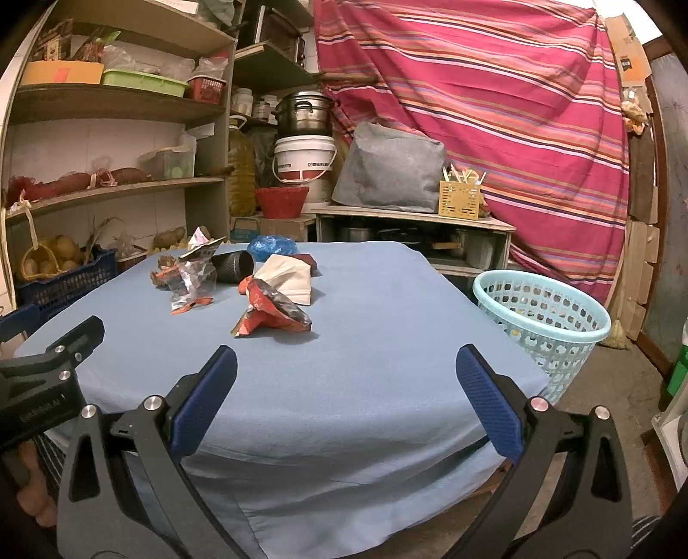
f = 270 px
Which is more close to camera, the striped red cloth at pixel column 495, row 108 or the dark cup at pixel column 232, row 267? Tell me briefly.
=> Should be the dark cup.
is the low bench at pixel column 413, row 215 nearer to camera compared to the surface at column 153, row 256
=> No
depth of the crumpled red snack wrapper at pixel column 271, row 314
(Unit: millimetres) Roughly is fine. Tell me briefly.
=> Estimated at 250 millimetres.
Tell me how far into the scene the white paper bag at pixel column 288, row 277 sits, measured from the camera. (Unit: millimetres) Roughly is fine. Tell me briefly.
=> It's about 365 millimetres away.
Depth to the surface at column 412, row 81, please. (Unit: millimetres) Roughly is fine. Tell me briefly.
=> About 1015 millimetres.
